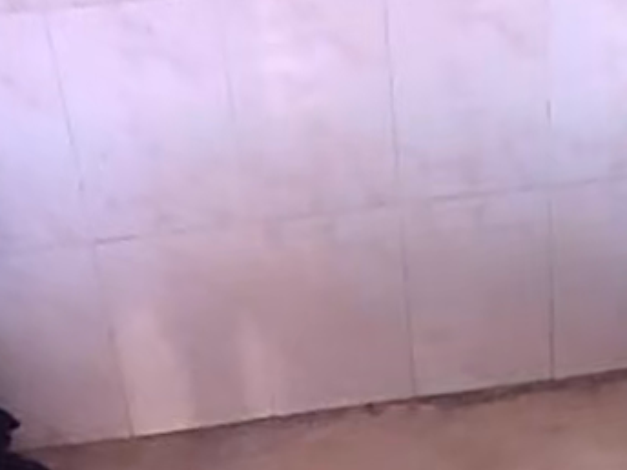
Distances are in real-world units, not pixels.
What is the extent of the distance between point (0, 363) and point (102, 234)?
0.886 feet

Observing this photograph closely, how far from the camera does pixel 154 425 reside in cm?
152.5

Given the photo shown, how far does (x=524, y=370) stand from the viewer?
5.067ft

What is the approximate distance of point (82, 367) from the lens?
58.43 inches

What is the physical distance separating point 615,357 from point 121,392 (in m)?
0.664

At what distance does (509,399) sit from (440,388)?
0.310 ft

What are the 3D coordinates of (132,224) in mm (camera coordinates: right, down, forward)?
(-209, -11, 1348)

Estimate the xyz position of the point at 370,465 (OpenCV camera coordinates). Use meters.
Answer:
(0.072, 0.289, 1.432)

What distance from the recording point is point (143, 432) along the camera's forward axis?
60.40 inches

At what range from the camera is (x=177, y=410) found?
59.41 inches

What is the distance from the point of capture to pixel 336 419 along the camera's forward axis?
5.029 ft

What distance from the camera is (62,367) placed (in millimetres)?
1489

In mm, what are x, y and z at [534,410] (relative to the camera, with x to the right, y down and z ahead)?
(294, 233, 1509)

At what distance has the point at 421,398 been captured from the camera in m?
1.556

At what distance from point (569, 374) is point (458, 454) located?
21.5cm

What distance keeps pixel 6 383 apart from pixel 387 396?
50.3cm

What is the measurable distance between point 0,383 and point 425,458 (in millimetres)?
562

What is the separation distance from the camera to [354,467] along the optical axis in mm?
1431
